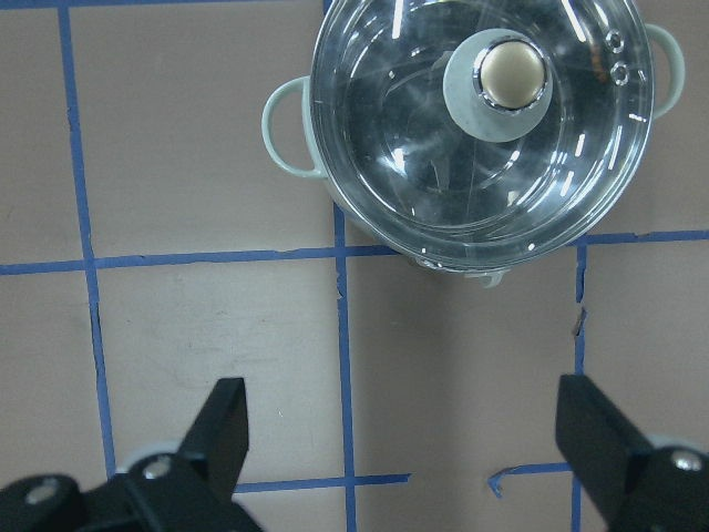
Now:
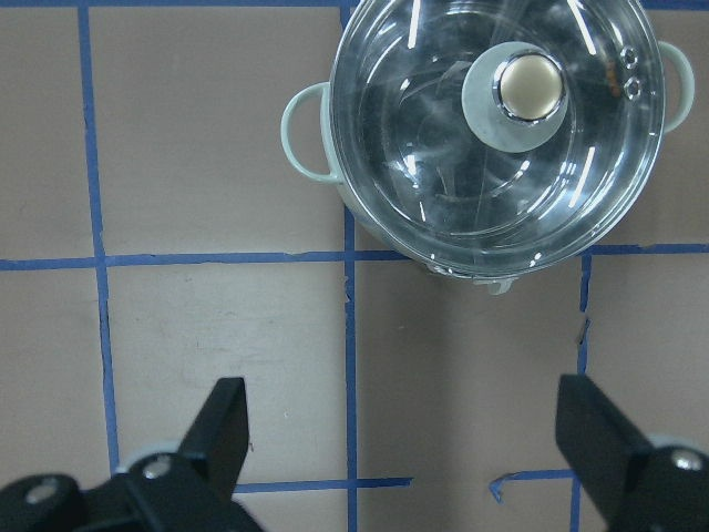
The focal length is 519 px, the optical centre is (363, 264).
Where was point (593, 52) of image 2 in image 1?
[581, 37]
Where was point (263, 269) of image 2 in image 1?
[253, 268]
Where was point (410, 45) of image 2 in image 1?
[394, 36]
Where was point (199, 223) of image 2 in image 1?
[188, 223]
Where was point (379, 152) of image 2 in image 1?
[365, 146]
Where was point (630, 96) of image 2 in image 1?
[617, 82]
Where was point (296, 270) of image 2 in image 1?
[287, 268]
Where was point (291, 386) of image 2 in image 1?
[286, 384]
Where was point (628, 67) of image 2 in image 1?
[614, 51]
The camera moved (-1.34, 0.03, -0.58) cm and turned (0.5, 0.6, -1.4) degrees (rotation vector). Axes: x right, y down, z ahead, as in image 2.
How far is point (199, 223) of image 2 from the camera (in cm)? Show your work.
Same point in image 1: (188, 223)
Lens distortion: small
Without the rotation = (188, 223) rotated by (-0.5, -0.6, 1.4) degrees = (183, 223)
Parallax in x = 183 - 199 = -16 px
Pixels from centre = 183 - 363 = -180 px
Depth = (focal length * move right - pixels from centre * move ahead) / parallax = (519 * (-1.34) - (-180) * (-0.58)) / (-16) = (-695.46 - 104.4) / (-16) = -799.86 / (-16) = 50.0 cm
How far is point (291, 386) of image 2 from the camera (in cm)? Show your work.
Same point in image 1: (286, 384)
Lens distortion: small
Without the rotation = (286, 384) rotated by (-0.5, -0.6, 1.4) degrees = (277, 387)
Parallax in x = 277 - 291 = -14 px
Pixels from centre = 277 - 363 = -86 px
Depth = (focal length * move right - pixels from centre * move ahead) / parallax = (519 * (-1.34) - (-86) * (-0.58)) / (-14) = (-695.46 - 49.88) / (-14) = -745.34 / (-14) = 53.2 cm
